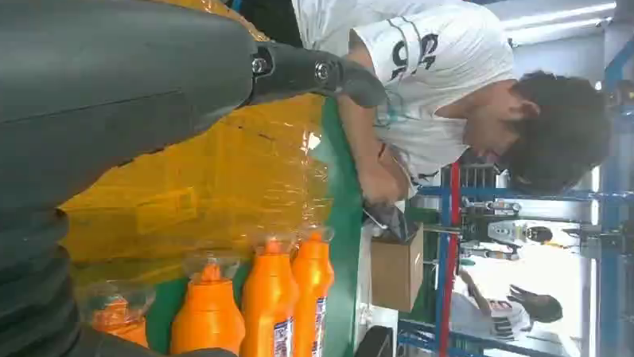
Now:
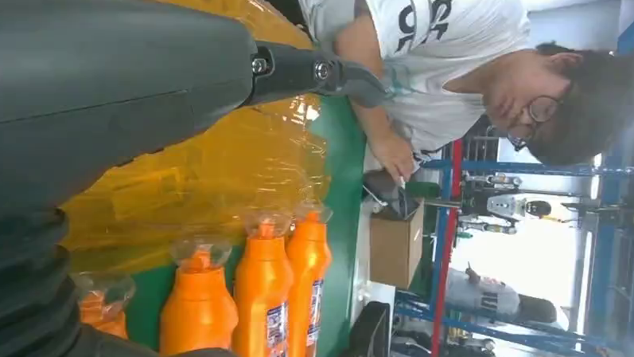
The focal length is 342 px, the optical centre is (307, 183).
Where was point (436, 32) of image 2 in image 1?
[425, 63]
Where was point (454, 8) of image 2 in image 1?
[440, 43]
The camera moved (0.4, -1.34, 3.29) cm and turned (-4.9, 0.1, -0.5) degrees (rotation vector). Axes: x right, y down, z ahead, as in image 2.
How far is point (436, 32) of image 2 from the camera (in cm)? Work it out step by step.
Match in image 1: (425, 63)
Lens distortion: small
Without the rotation = (425, 63) rotated by (4.9, -0.1, 0.5) degrees = (430, 30)
Disparity in x = 430 − 436 = -6 px, too small to triangulate
Depth by eye ≈ 68.7 cm
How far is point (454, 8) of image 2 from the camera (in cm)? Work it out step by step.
Match in image 1: (440, 43)
Lens distortion: small
Without the rotation = (440, 43) rotated by (4.9, -0.1, 0.5) degrees = (446, 9)
Disparity in x = 446 − 454 = -8 px, too small to triangulate
Depth by eye ≈ 64.7 cm
